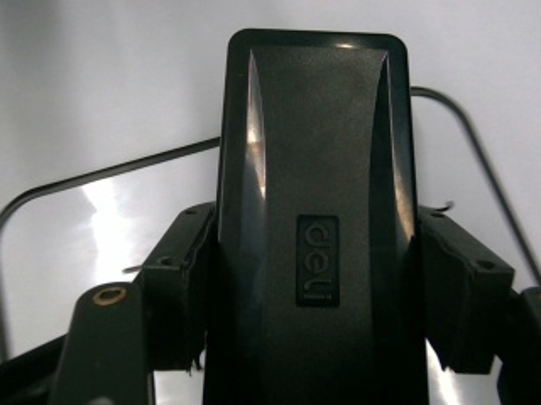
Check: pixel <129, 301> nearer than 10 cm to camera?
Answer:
Yes
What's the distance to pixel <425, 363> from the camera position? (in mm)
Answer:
72 mm
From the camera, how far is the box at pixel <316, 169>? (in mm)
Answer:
81 mm
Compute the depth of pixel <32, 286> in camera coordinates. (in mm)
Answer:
111 mm
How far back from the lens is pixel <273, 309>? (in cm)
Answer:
7.5 cm
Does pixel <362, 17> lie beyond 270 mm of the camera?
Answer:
No
